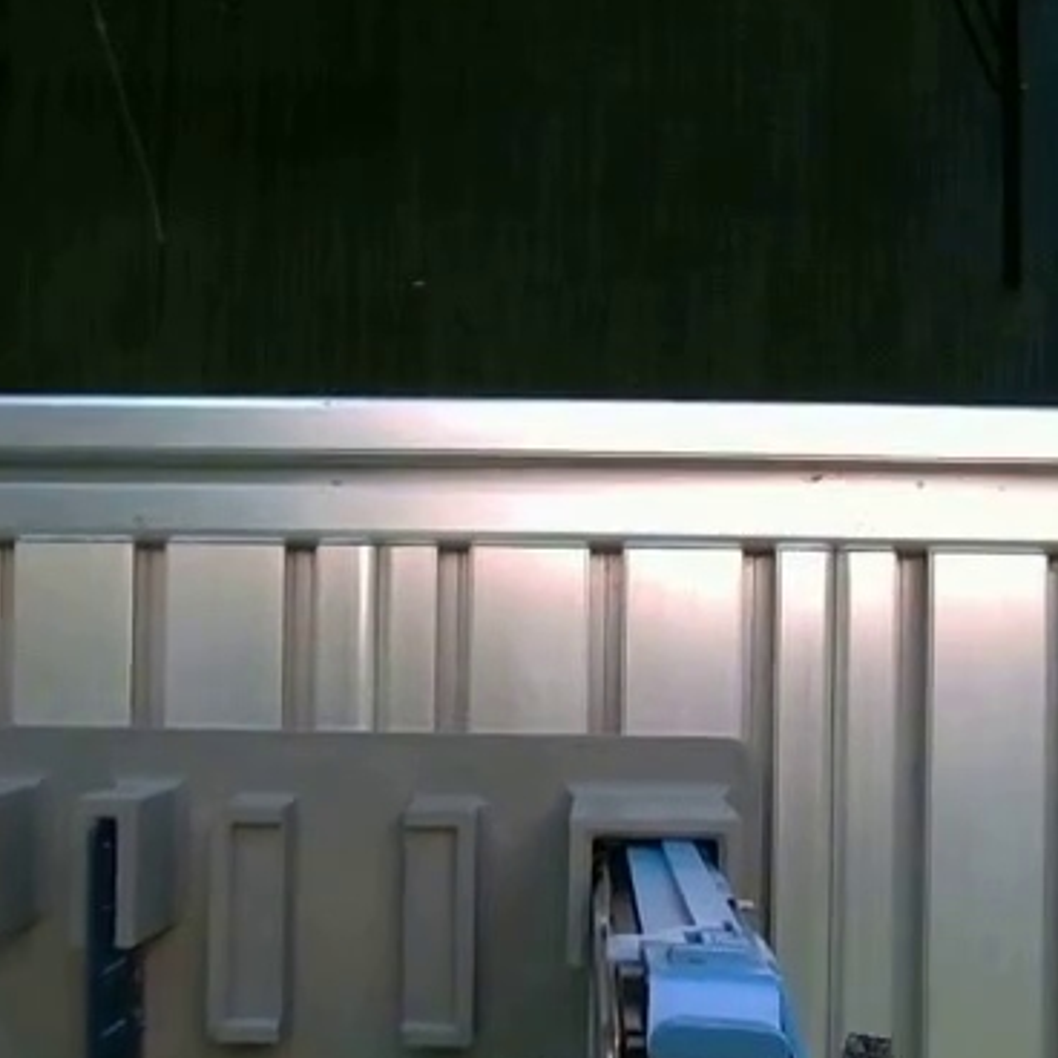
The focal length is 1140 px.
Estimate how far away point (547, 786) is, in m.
0.287
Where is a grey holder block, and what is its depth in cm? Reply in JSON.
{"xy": [438, 832], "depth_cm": 27.9}
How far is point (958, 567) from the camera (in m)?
0.297
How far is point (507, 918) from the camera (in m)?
0.285
